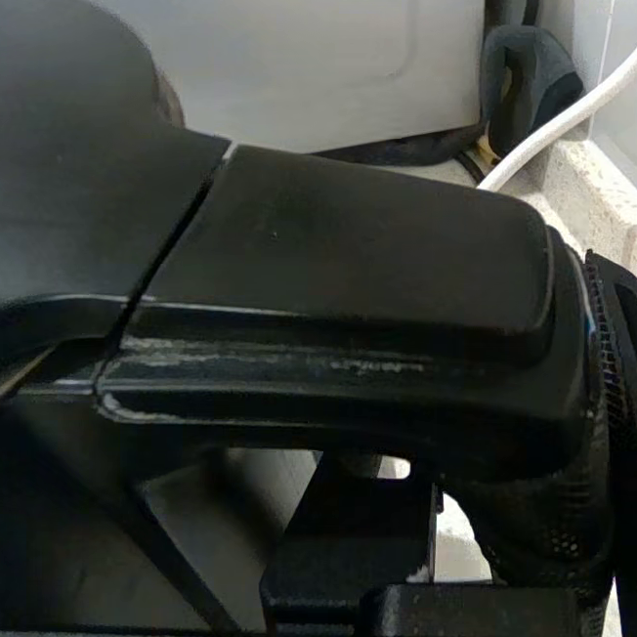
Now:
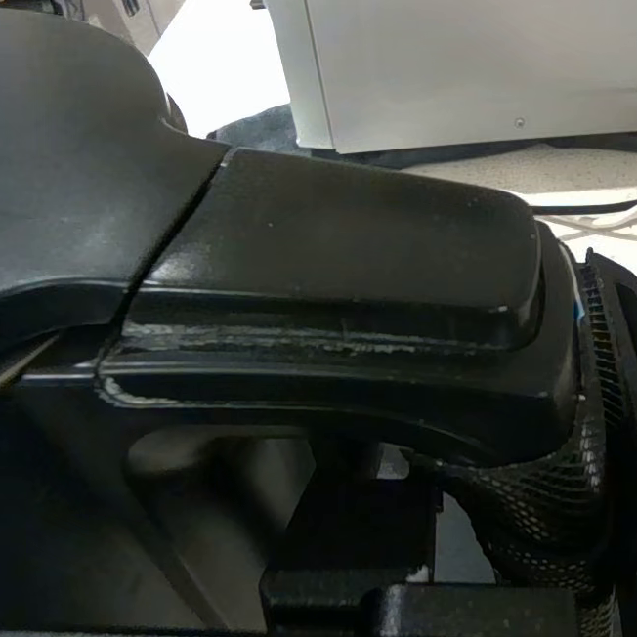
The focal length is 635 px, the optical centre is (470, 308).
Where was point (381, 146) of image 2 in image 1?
out of view
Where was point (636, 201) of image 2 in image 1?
hidden
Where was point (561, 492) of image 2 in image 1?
on the gripper
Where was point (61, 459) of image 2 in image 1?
on the gripper
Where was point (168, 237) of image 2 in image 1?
on the gripper
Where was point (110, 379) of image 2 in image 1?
on the gripper
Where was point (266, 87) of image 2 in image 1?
out of view
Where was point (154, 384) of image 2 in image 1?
on the gripper
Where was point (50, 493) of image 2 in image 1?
on the gripper
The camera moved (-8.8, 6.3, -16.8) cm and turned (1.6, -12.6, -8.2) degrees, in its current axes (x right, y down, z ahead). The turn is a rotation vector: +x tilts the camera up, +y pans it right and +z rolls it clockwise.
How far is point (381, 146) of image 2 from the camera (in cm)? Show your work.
In image 1: out of view, so can't triangulate
Depth ≈ 51.9 cm
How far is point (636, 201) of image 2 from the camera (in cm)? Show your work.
In image 1: hidden, so can't triangulate
Depth ≈ 50.2 cm
